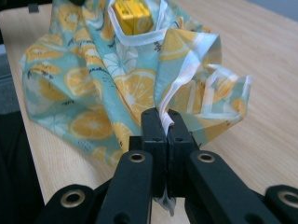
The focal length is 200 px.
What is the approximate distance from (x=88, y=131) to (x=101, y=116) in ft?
0.066

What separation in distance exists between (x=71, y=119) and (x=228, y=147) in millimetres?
174

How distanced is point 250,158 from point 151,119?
0.538 ft

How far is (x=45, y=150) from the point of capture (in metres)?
0.203

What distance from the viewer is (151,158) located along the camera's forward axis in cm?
7.1

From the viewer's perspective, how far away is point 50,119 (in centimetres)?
22.1

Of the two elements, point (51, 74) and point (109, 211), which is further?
point (51, 74)

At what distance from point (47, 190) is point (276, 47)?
0.442 meters

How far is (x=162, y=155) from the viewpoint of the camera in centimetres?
8.0

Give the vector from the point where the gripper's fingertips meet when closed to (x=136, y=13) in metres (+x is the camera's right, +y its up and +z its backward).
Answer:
(-0.016, 0.098, -0.075)

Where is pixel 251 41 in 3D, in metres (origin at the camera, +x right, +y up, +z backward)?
(0.201, 0.137, -0.401)

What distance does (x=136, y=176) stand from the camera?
61 mm

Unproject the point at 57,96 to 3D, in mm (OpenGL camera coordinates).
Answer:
(-96, 16, -207)

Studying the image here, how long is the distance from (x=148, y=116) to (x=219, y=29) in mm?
397

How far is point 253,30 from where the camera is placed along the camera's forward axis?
43.8 cm

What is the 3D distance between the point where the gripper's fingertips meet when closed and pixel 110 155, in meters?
0.100

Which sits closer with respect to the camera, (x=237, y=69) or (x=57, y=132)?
(x=57, y=132)

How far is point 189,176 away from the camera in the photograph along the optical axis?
0.233 ft

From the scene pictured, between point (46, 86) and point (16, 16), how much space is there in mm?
312

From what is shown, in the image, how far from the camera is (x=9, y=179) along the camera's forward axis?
0.236m

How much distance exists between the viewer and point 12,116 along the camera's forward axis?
0.305 meters

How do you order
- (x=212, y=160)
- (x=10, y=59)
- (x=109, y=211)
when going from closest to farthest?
(x=109, y=211), (x=212, y=160), (x=10, y=59)

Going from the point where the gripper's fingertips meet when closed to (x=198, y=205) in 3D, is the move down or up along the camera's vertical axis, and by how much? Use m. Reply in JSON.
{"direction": "down", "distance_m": 0.024}

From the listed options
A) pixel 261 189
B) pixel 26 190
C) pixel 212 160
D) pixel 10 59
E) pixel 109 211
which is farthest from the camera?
pixel 10 59

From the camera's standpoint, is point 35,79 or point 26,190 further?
point 26,190

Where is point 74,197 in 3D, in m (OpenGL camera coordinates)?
(-0.021, -0.024, -0.056)

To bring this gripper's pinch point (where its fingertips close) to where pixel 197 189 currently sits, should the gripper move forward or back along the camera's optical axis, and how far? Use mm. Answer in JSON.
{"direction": "back", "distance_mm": 50}
